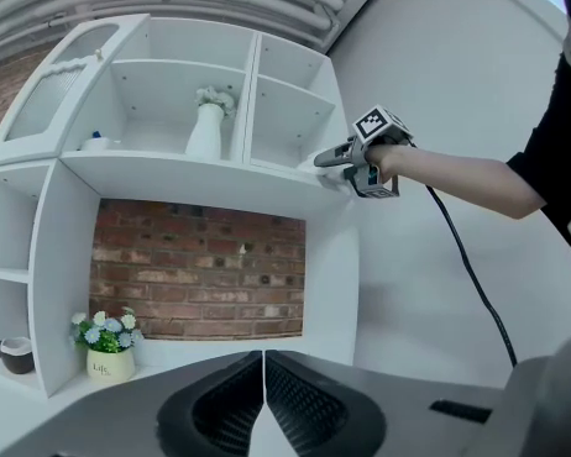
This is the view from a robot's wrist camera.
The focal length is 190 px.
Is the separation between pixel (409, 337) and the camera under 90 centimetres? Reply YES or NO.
YES
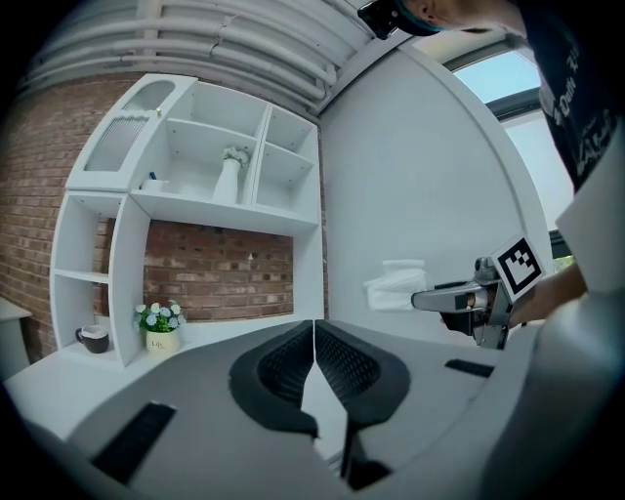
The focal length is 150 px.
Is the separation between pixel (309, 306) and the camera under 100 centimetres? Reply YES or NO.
YES
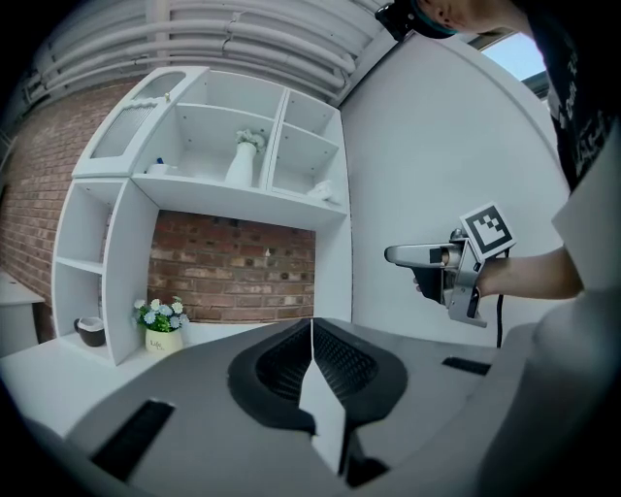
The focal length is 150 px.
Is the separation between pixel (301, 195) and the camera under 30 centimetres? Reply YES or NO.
NO
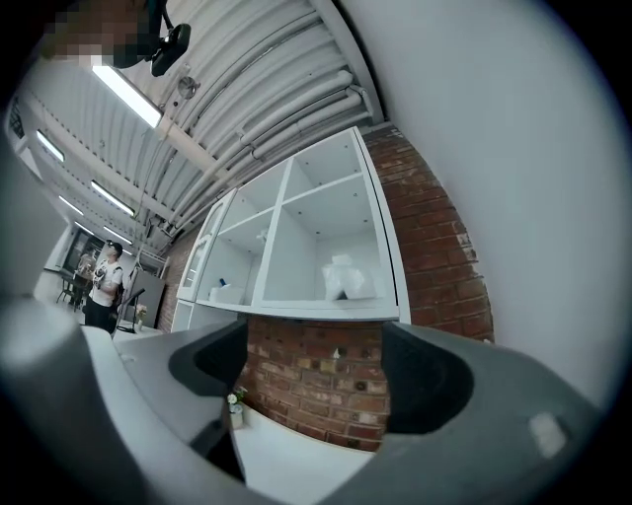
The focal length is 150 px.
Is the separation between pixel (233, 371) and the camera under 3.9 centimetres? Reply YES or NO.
NO
